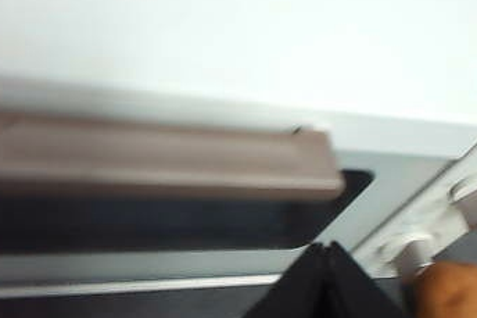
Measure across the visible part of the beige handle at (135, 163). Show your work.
Real size ≈ 2.5 cm
Edges: (133, 195), (139, 124)
Size in the image = √((139 − 133)² + (195 − 124)²) = 71 px
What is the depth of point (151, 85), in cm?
21.2
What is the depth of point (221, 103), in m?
0.224
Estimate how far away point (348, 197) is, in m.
0.318
